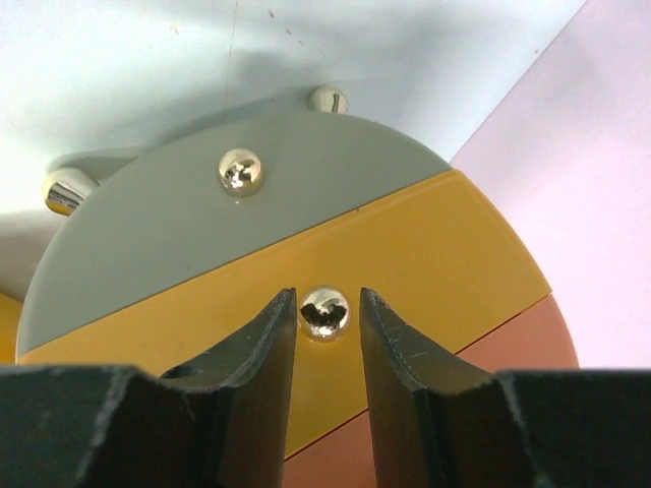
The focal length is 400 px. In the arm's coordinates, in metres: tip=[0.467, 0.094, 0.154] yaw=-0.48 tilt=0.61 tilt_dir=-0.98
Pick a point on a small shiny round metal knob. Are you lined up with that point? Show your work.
Small shiny round metal knob: pixel (323, 310)
Where the gripper would land if lowered straight down: (245, 164)
Gap right in the image ~ -0.006 m, after correcting for the viewing angle (in raw pixels, the point is right of the landing spot)
Gap up in the image ~ 0.010 m, after correcting for the viewing angle (in raw pixels, the point is below the landing spot)
Image right, in the arm's axes = (cos(yaw), sin(yaw)) = (cos(-0.48), sin(-0.48)) = (0.887, -0.462)
Image up, in the arm's axes = (-sin(yaw), cos(yaw)) = (0.462, 0.887)
Move = gap right * image right + gap up * image up = -0.006 * (0.887, -0.462) + 0.010 * (0.462, 0.887) = (-0.001, 0.012) m
New position = tip + move = (0.467, 0.094) + (-0.001, 0.012) = (0.466, 0.106) m
Length of the move = sqrt((-0.001)**2 + 0.012**2) = 0.012 m
Lined up (within 0.02 m)? 0.012 < 0.02, so yes
